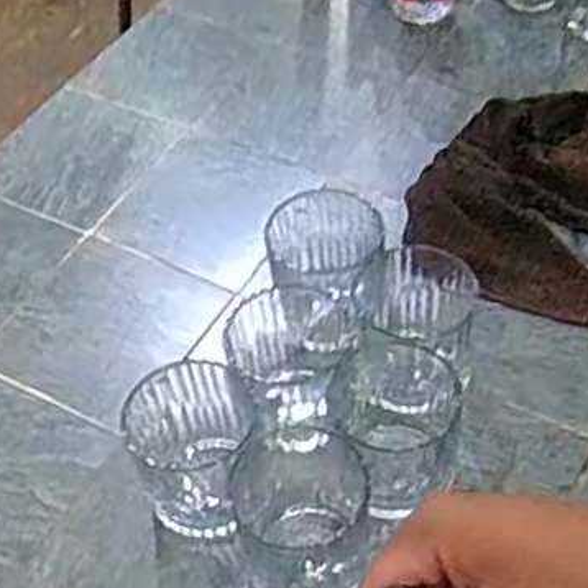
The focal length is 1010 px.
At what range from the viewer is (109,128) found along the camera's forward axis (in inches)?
38.24

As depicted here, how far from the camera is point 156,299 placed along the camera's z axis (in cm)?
80.9

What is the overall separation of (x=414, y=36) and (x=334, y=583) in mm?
605

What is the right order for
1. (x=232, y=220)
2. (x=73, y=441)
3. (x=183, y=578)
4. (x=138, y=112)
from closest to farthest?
(x=183, y=578) → (x=73, y=441) → (x=232, y=220) → (x=138, y=112)

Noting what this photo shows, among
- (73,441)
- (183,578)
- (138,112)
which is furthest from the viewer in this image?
(138,112)

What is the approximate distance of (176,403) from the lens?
27.23 inches

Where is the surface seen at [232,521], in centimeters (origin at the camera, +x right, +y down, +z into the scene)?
(-4.1, 15.0, 66.1)

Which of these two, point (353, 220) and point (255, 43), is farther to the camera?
point (255, 43)

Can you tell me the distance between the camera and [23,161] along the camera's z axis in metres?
0.950

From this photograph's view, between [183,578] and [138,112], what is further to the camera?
[138,112]

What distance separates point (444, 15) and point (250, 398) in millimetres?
534

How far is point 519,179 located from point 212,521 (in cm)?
38.4

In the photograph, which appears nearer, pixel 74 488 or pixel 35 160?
pixel 74 488

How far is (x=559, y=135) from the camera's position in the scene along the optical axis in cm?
84.8

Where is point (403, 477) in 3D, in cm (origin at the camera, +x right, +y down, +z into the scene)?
(7.2, 12.1, 65.7)

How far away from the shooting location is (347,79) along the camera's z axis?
3.240 ft

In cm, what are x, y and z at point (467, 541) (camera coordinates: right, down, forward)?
(6.5, 9.3, 37.2)

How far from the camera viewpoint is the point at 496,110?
860mm

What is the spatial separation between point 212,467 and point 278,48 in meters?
0.505

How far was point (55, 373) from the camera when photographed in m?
0.774

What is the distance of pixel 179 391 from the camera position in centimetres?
68.9

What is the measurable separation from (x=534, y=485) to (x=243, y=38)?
57.8cm

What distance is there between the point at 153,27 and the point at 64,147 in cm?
21.3
